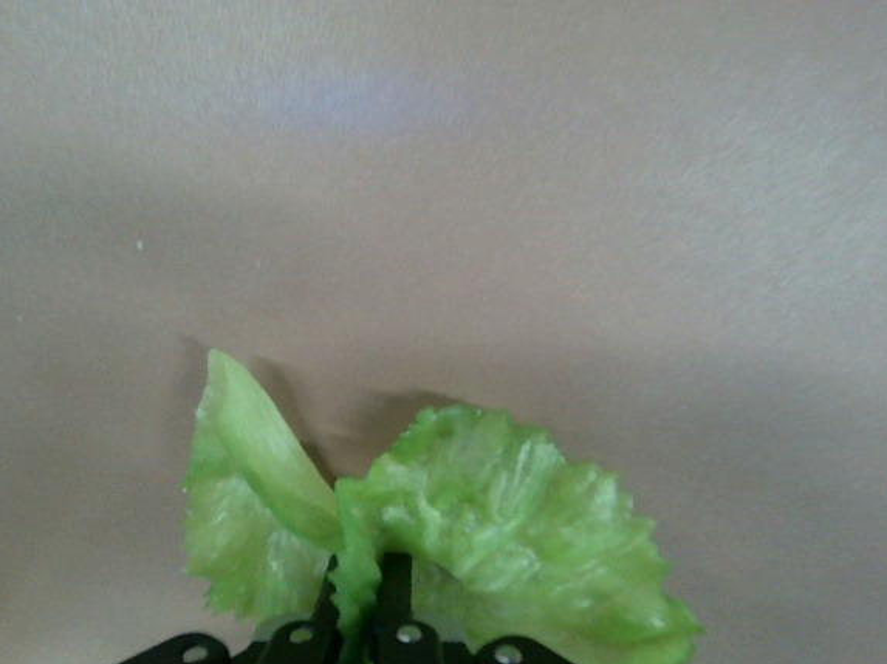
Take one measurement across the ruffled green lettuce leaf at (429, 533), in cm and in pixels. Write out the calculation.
Real span ~ 13.0 cm
Edges: (184, 480), (662, 584)
Span in the image = sqrt((662 - 184)**2 + (584 - 480)**2) = 489 px
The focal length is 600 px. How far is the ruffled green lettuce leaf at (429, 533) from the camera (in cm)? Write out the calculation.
Depth = focal length * real span / span in the image = 600 * 13.0 / 489 = 16.0 cm
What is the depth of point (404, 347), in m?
0.154
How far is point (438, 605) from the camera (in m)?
0.150
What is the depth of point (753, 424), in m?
0.156
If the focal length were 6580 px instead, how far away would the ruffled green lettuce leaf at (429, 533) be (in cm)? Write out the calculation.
Depth = focal length * real span / span in the image = 6580 * 13.0 / 489 = 174.9 cm
